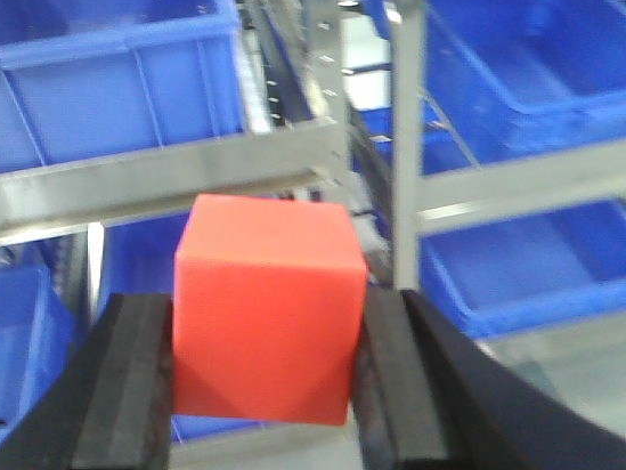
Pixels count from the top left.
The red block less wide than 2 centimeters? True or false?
false
